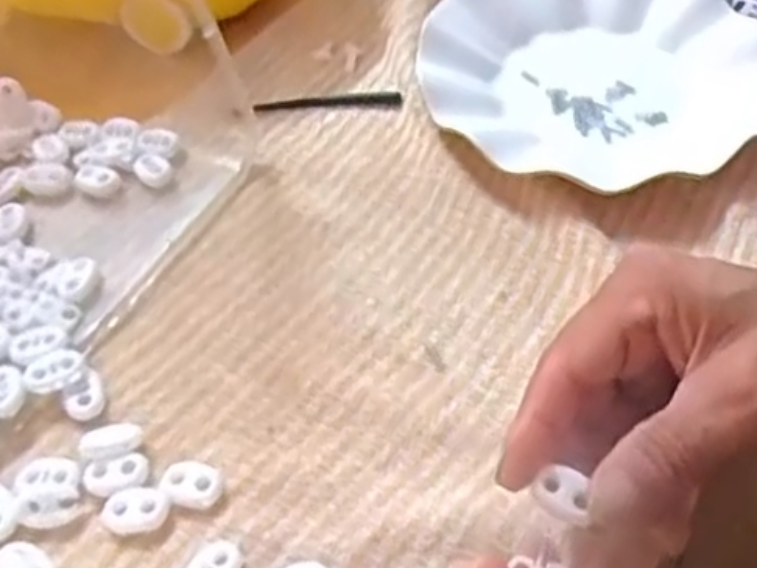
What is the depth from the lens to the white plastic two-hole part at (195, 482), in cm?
34.7
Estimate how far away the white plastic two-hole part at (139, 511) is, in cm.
34.0
